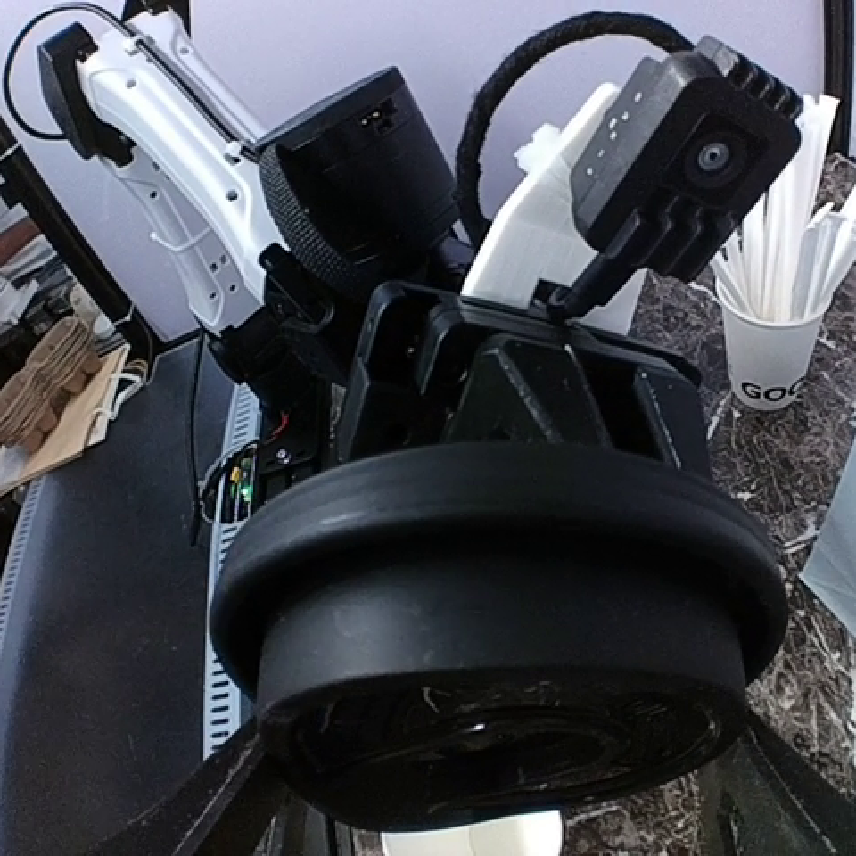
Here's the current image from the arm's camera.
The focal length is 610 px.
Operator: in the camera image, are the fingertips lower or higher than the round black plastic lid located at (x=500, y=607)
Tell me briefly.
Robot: In the camera image, the fingertips appear lower than the round black plastic lid located at (x=500, y=607).
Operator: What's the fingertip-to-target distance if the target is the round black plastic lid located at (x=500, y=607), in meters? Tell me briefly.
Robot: Measured from the fingertips, the round black plastic lid located at (x=500, y=607) is 0.051 m away.
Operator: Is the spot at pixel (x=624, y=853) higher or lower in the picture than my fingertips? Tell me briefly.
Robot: The spot at pixel (x=624, y=853) is lower in the picture.
